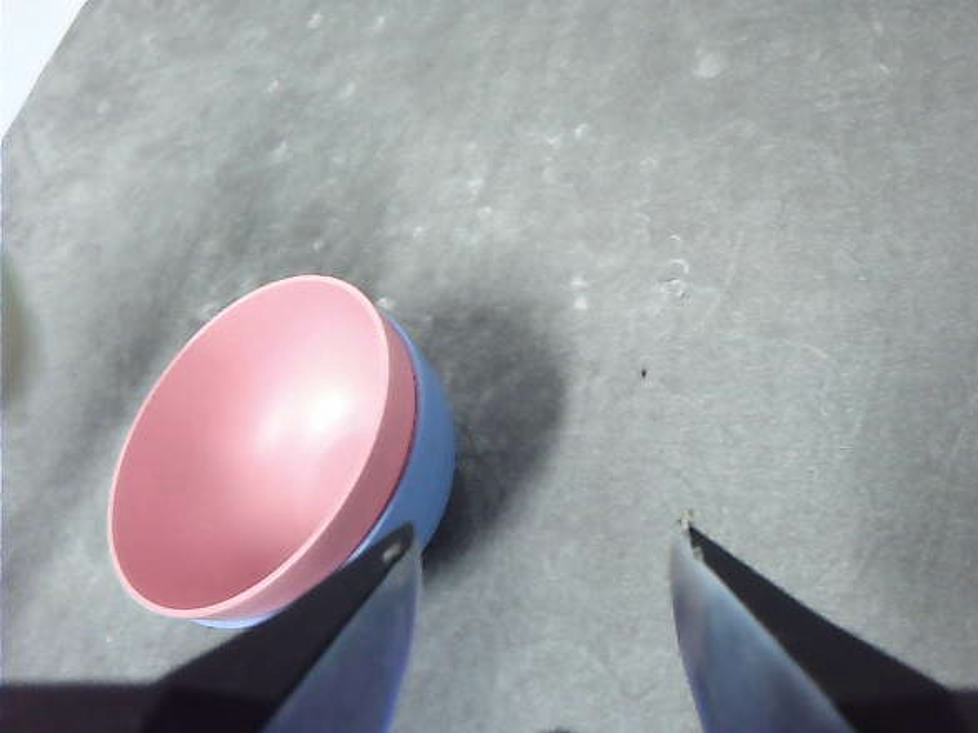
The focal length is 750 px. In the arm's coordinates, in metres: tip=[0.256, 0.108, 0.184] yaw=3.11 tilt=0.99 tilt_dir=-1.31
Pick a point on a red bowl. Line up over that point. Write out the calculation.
Red bowl: at (260, 448)
Where the gripper would land: (733, 710)
Offset right in the picture ~ -0.208 m
Offset up in the picture ~ 0.124 m
Picture right, in the arm's axes = (cos(yaw), sin(yaw)) = (cos(3.11), sin(3.11)) = (-1.000, 0.032)
Picture up, in the arm's axes = (-sin(yaw), cos(yaw)) = (-0.032, -1.000)
Move = offset right * picture right + offset up * picture up = -0.208 * (-1.000, 0.032) + 0.124 * (-0.032, -1.000) = (0.204, -0.131) m
Target = tip + move = (0.256, 0.108) + (0.204, -0.131) = (0.460, -0.023) m
Distance to move = sqrt(0.204**2 + (-0.131)**2) = 0.242 m
Already lined up (within 0.02 m)? 0.242 >= 0.02, so no
